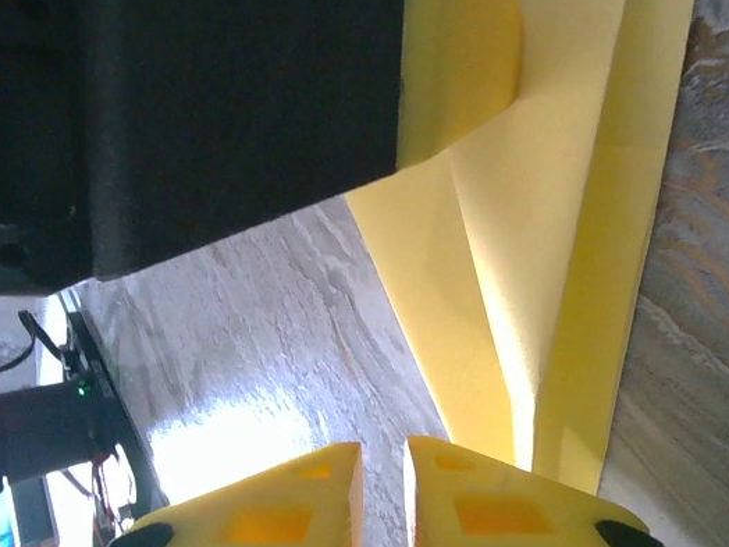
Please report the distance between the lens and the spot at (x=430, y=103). 64 millimetres
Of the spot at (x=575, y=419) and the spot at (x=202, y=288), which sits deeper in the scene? the spot at (x=202, y=288)
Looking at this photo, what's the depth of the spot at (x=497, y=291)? 113 millimetres
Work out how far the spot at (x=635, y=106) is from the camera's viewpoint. 87 millimetres
